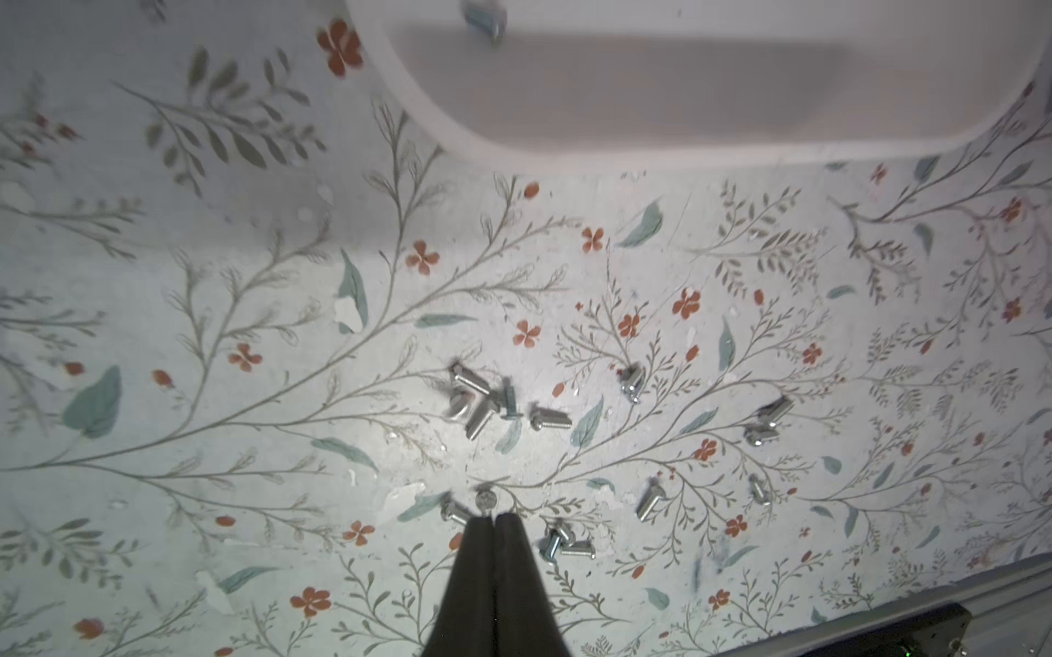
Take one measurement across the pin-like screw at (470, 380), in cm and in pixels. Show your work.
Physical span ≈ 2.3 cm
Opposite edges: (451, 369), (489, 392)
Span in the image = sqrt((489 - 451)^2 + (392 - 369)^2) = 44 px
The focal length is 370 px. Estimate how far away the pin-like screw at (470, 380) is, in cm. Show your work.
Depth = focal length * physical span / span in the image = 370 * 2.3 / 44 = 19.3 cm
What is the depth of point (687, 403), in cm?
21.7
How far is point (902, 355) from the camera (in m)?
0.24
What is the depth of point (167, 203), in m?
0.14
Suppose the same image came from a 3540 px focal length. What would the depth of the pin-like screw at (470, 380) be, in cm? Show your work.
Depth = focal length * physical span / span in the image = 3540 * 2.3 / 44 = 185.0 cm
